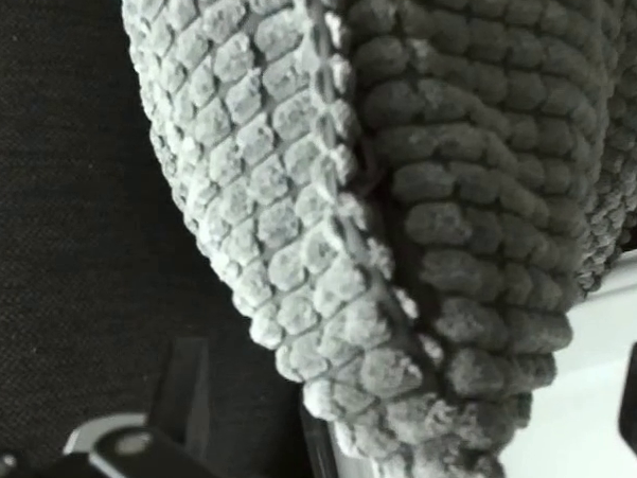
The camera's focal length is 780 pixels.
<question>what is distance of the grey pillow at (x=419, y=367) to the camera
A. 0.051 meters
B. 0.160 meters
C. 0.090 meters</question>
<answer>B</answer>
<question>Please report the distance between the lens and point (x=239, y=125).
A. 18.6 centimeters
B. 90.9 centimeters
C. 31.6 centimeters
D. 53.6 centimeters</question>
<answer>A</answer>
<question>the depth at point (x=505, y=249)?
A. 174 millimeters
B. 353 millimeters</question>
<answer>A</answer>
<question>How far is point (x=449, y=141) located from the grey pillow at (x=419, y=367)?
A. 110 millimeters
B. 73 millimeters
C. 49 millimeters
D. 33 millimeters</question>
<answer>C</answer>
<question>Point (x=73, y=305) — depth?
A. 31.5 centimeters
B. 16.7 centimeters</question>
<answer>A</answer>
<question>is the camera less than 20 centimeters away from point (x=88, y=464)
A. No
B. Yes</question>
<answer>B</answer>
